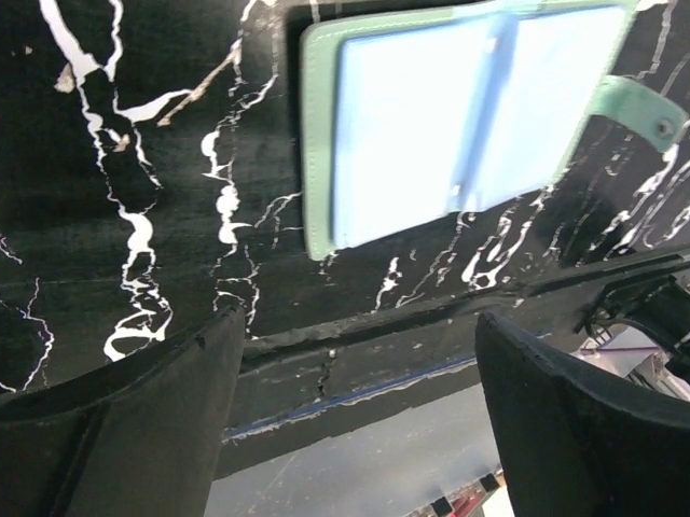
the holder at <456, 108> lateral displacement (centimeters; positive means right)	+4
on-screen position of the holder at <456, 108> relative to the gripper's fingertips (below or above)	above
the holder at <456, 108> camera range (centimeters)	19
